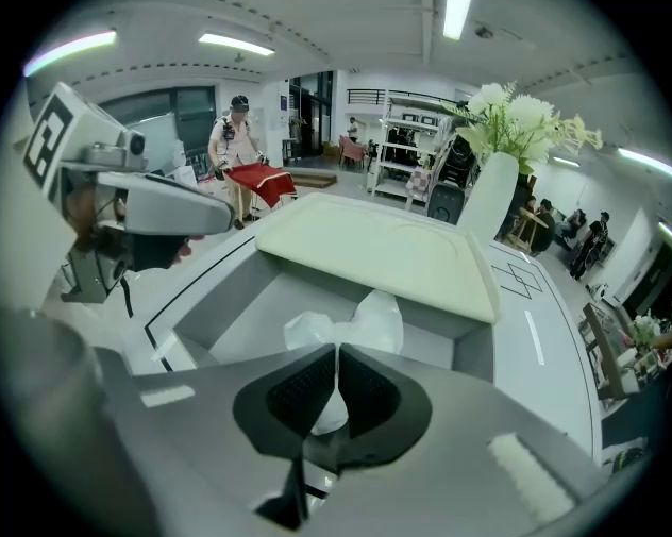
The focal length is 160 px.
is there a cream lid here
yes

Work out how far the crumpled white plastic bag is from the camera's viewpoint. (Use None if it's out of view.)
roughly 12.2 centimetres

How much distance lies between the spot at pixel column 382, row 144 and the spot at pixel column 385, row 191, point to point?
roughly 88.5 centimetres

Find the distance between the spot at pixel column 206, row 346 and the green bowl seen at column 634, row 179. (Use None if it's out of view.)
None

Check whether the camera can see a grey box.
yes

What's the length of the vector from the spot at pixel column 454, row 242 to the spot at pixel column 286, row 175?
roughly 153.4 centimetres

